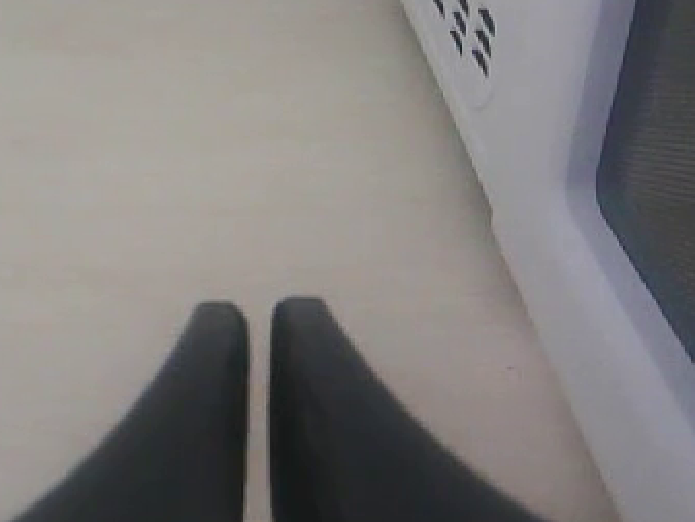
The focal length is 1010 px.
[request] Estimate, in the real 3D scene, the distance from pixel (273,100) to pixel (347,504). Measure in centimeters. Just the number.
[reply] 47.9
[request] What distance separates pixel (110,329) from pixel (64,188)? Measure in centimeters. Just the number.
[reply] 10.1
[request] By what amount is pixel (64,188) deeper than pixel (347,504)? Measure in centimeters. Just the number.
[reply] 39.0
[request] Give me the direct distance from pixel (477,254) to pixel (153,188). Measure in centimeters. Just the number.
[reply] 15.1
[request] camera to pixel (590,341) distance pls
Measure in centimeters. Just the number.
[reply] 34.6
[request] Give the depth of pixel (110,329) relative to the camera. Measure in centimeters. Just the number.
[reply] 39.4
